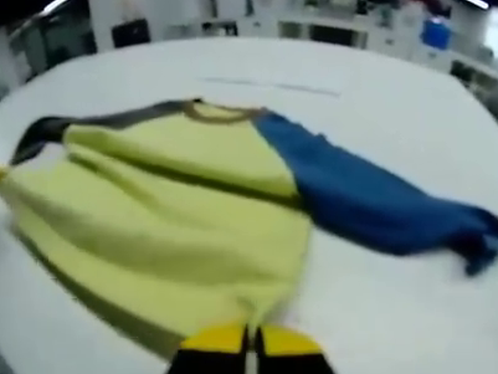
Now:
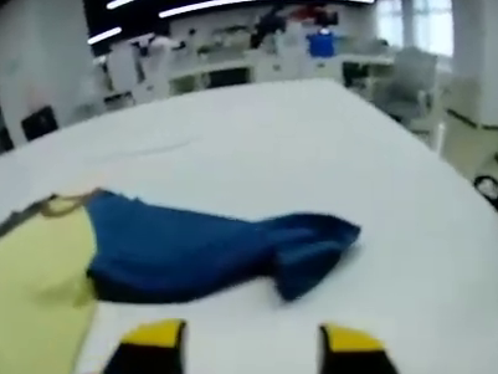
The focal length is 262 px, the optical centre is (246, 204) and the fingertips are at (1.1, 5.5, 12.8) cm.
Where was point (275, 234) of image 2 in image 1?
[464, 218]
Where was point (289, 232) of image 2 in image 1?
[474, 221]
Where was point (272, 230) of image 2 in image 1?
[461, 213]
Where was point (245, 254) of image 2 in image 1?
[445, 227]
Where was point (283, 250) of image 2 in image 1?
[485, 238]
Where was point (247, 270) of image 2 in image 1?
[445, 242]
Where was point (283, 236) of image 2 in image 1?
[471, 223]
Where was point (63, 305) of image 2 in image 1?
[265, 212]
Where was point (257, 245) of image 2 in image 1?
[453, 223]
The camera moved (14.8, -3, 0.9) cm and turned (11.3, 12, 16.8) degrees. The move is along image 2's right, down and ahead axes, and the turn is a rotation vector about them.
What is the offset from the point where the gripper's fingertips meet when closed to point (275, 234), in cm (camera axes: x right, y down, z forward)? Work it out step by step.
In image 1: (464, 218)
Lens distortion: too large to triangulate
Estimated depth ≈ 21.5 cm
Right of the camera = (x - centre x) × depth / focal length = (275 - 246) × 21.5 / 262 = 2.4 cm
Down from the camera = (y - centre y) × depth / focal length = (234 - 204) × 21.5 / 262 = 2.5 cm
From the fingertips = (right, down, depth) - fingertips = (2.4, 2.5, 21.5) - (1.1, 5.5, 12.8) = (1.3, -3.0, 8.7) cm
Is that point where the fingertips would close? no
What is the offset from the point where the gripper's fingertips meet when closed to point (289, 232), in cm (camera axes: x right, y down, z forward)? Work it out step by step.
In image 1: (474, 221)
Lens distortion: too large to triangulate
Estimated depth ≈ 21.6 cm
Right of the camera ≈ 3.7 cm
Down from the camera ≈ 2.4 cm
From the fingertips = (right, down, depth) - fingertips = (3.7, 2.4, 21.6) - (1.1, 5.5, 12.8) = (2.6, -3.1, 8.8) cm
Is that point where the fingertips would close? no
